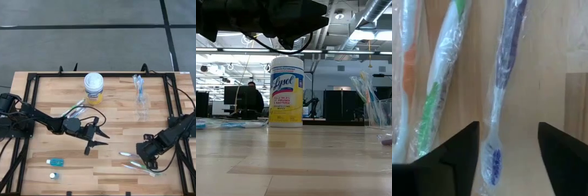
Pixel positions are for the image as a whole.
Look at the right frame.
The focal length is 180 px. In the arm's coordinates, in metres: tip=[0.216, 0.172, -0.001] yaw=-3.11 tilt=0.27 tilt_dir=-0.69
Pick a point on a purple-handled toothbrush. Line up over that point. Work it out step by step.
Purple-handled toothbrush: pixel (503, 81)
Where the gripper would land: (511, 123)
Gap right in the image ≈ -0.006 m
Gap up in the image ≈ 0.028 m
Image right, in the arm's axes = (cos(yaw), sin(yaw)) = (cos(-3.11), sin(-3.11)) = (-1.000, -0.032)
Image up, in the arm's axes = (-sin(yaw), cos(yaw)) = (0.032, -1.000)
Move = gap right * image right + gap up * image up = -0.006 * (-1.000, -0.032) + 0.028 * (0.032, -1.000) = (0.007, -0.028) m
Target = tip + move = (0.216, 0.172) + (0.007, -0.028) = (0.223, 0.144) m
Distance to move = sqrt(0.007^2 + (-0.028)^2) = 0.029 m
Lined up before moving (within 0.02 m)? 0.029 >= 0.02, so no
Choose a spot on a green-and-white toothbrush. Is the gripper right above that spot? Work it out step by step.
Green-and-white toothbrush: pixel (440, 71)
Where the gripper would land: (511, 123)
Gap right in the image ≈ -0.046 m
Gap up in the image ≈ 0.035 m
Image right, in the arm's axes = (cos(yaw), sin(yaw)) = (cos(-3.11), sin(-3.11)) = (-1.000, -0.032)
Image up, in the arm's axes = (-sin(yaw), cos(yaw)) = (0.032, -1.000)
Move = gap right * image right + gap up * image up = -0.046 * (-1.000, -0.032) + 0.035 * (0.032, -1.000) = (0.047, -0.034) m
Target = tip + move = (0.216, 0.172) + (0.047, -0.034) = (0.263, 0.138) m
Distance to move = sqrt(0.047^2 + (-0.034)^2) = 0.058 m
Lined up (within 0.02 m)? 0.058 >= 0.02, so no
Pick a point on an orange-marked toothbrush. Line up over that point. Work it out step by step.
Orange-marked toothbrush: pixel (408, 76)
Where the gripper would land: (511, 123)
Gap right in the image ≈ -0.074 m
Gap up in the image ≈ 0.031 m
Image right, in the arm's axes = (cos(yaw), sin(yaw)) = (cos(-3.11), sin(-3.11)) = (-1.000, -0.032)
Image up, in the arm's axes = (-sin(yaw), cos(yaw)) = (0.032, -1.000)
Move = gap right * image right + gap up * image up = -0.074 * (-1.000, -0.032) + 0.031 * (0.032, -1.000) = (0.075, -0.029) m
Target = tip + move = (0.216, 0.172) + (0.075, -0.029) = (0.291, 0.143) m
Distance to move = sqrt(0.075^2 + (-0.029)^2) = 0.080 m
Lined up before moving (within 0.02 m)? 0.080 >= 0.02, so no
